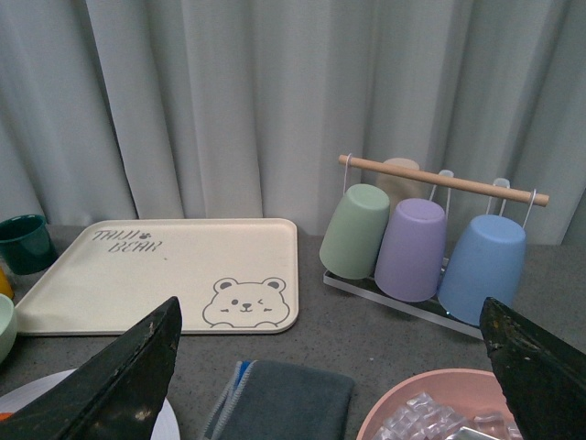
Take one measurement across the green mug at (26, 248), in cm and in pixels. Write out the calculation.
Real span ≈ 9.5 cm
Edges: (16, 217), (34, 272)
Span in pixels = √((34 − 16)² + (272 − 217)²) = 58 px
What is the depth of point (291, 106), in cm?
55.5
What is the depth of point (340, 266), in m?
0.464
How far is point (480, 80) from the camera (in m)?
0.551
